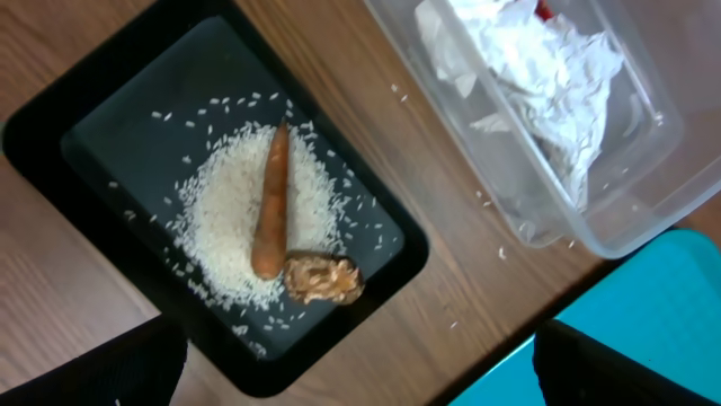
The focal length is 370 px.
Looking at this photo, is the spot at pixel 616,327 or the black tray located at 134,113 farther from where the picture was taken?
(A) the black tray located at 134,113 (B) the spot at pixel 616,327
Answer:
(B) the spot at pixel 616,327
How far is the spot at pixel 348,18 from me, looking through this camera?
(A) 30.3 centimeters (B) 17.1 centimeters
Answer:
(A) 30.3 centimeters
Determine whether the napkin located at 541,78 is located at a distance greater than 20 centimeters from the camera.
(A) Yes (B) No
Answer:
(A) Yes
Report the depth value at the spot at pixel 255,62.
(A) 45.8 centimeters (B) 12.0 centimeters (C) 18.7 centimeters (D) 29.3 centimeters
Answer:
(D) 29.3 centimeters
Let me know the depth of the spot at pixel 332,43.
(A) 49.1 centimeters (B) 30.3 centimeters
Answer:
(B) 30.3 centimeters
